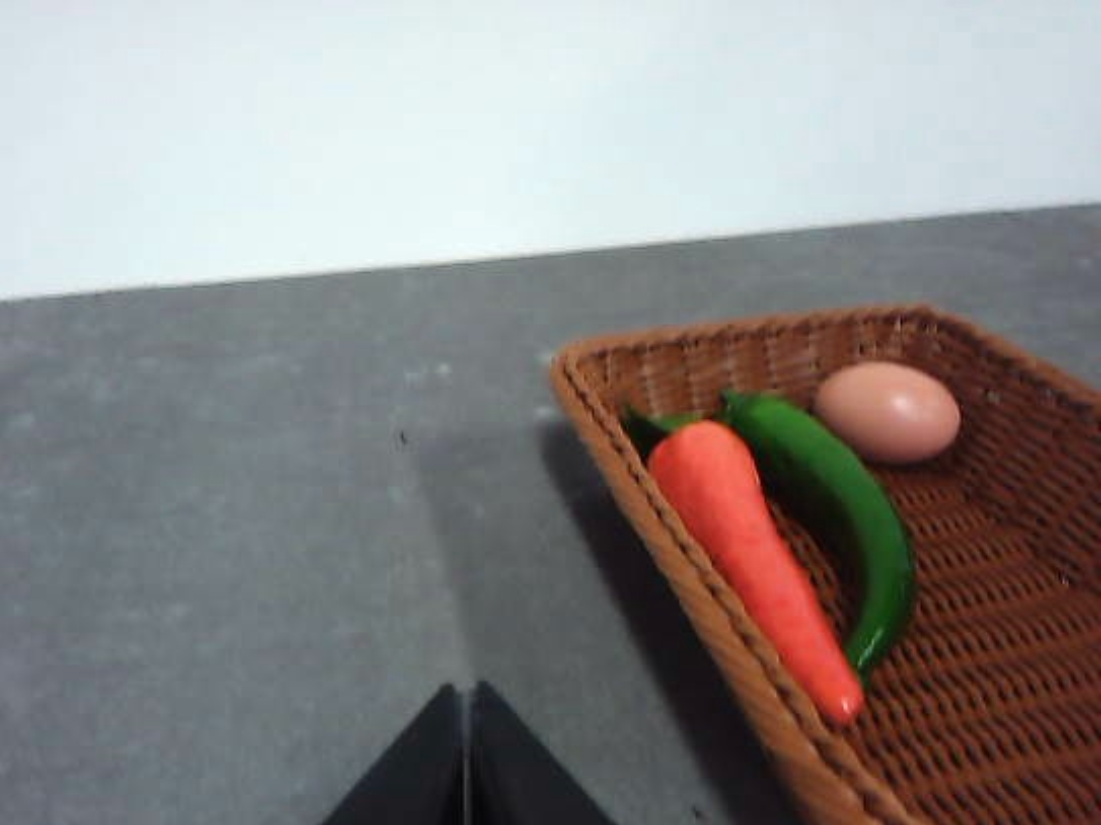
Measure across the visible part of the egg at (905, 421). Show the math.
Actual size ≈ 5.5 cm
Opposite edges: (843, 368), (941, 453)
Apparent size = sqrt((941 - 843)^2 + (453 - 368)^2) = 130 px
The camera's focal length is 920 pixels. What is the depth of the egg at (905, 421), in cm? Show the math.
Depth = focal length * actual size / apparent size = 920 * 5.5 / 130 = 38.9 cm
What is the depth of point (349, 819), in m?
0.086
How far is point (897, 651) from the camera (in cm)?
31.2
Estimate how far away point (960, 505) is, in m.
0.384
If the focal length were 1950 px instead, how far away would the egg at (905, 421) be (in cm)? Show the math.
Depth = focal length * actual size / apparent size = 1950 * 5.5 / 130 = 82.5 cm
